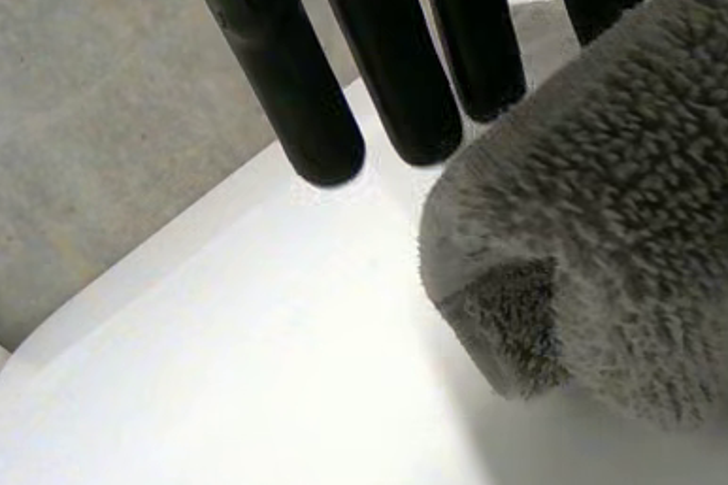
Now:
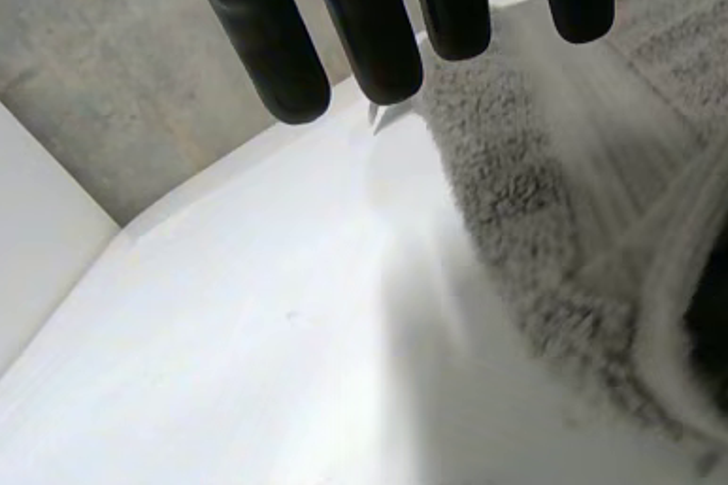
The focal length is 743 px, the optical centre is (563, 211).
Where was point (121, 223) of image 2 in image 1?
[10, 348]
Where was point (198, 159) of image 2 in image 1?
[87, 271]
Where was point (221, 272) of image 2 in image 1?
[109, 442]
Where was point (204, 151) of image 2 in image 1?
[92, 262]
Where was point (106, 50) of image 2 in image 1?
out of view
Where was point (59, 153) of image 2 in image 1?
out of view
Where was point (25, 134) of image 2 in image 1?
out of view
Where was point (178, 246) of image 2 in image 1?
[67, 395]
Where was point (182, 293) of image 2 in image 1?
[71, 465]
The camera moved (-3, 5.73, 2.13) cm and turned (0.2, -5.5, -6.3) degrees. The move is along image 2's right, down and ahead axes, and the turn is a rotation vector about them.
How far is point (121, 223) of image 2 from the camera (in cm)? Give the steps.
Same point in image 1: (10, 348)
Lens distortion: too large to triangulate
Depth ≈ 64.1 cm
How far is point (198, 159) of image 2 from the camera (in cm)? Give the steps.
Same point in image 1: (87, 271)
Lens distortion: small
Corrected for the turn = (87, 271) rotated by (-0.2, 5.5, 6.3) degrees = (178, 224)
Disparity in y = 224 − 159 = 65 px
Pixels from centre = 224 − 211 = 13 px
Depth = (focal length × move down − pixels from centre × move ahead) / disparity = (743 × 5.73 − 13 × 2.13) / 65 = (4257.39 − 27.69) / 65 = 4229.7 / 65 = 65.1 cm
